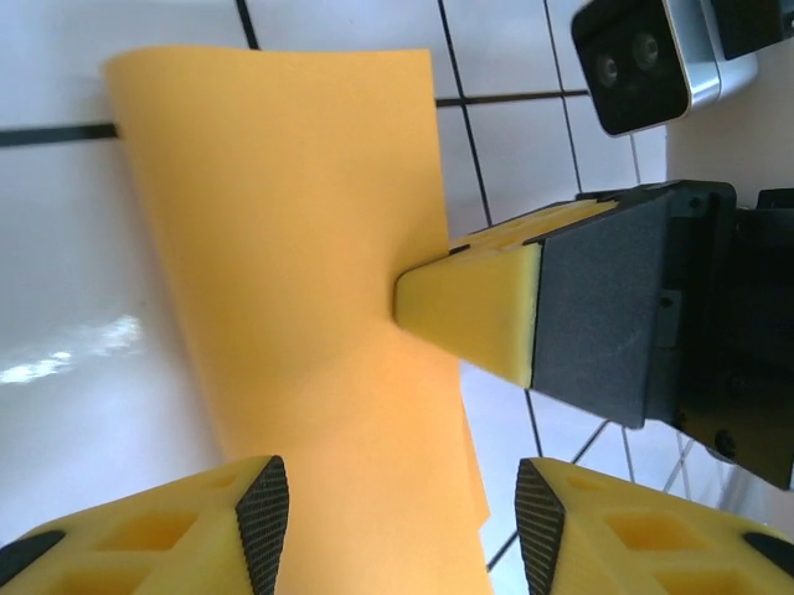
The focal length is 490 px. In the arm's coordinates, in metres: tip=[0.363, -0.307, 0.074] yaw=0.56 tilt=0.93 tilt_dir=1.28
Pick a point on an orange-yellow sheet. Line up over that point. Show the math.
Orange-yellow sheet: at (288, 167)
Where the gripper would land: (279, 446)
Gap right in the image ≈ -0.009 m
Gap up in the image ≈ 0.067 m
Image right, in the arm's axes = (cos(yaw), sin(yaw)) = (cos(0.56), sin(0.56)) = (0.847, 0.531)
Image up, in the arm's axes = (-sin(yaw), cos(yaw)) = (-0.531, 0.847)
Move = gap right * image right + gap up * image up = -0.009 * (0.847, 0.531) + 0.067 * (-0.531, 0.847) = (-0.043, 0.052) m
Target = tip + move = (0.363, -0.307) + (-0.043, 0.052) = (0.320, -0.255) m
Distance to move = sqrt((-0.043)^2 + 0.052^2) = 0.067 m
Already lined up (within 0.02 m)? 0.067 >= 0.02, so no
